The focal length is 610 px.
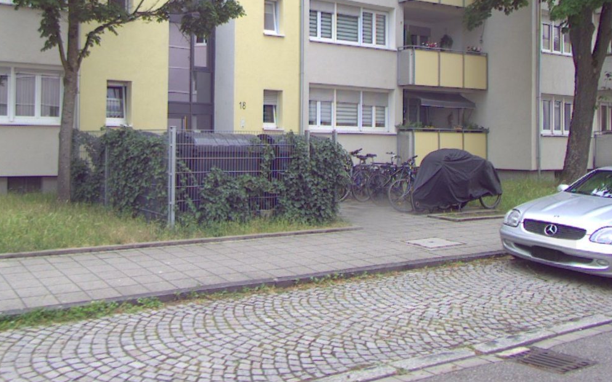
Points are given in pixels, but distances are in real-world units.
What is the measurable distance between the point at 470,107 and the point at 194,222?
56.0ft

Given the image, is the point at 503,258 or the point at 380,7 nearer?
the point at 503,258

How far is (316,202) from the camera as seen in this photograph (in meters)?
10.2

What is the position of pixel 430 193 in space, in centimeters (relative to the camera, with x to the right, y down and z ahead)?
(238, 3, 1246)

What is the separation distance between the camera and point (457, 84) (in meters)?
23.1

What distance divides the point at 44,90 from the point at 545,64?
17.0 meters

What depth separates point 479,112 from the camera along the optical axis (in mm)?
23255

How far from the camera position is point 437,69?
21758mm

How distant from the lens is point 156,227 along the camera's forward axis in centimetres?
852

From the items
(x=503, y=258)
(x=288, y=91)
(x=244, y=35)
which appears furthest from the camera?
(x=288, y=91)

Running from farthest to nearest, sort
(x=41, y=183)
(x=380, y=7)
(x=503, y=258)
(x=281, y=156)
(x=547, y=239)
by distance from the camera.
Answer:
1. (x=380, y=7)
2. (x=41, y=183)
3. (x=281, y=156)
4. (x=503, y=258)
5. (x=547, y=239)

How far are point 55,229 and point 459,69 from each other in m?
17.8

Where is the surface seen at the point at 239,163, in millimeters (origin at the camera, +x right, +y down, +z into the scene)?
(-1036, -395, 9328)

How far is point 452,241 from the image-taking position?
30.1 feet

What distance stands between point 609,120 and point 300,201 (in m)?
20.8

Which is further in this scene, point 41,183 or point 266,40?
point 266,40

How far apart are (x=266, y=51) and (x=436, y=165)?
298 inches

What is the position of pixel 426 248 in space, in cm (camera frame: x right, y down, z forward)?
(156, 71, 853)

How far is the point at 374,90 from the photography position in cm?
2129

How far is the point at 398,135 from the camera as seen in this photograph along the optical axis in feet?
71.0

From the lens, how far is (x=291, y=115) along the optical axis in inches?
738

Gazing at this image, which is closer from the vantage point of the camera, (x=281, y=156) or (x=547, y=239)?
(x=547, y=239)

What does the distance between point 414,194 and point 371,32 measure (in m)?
10.2
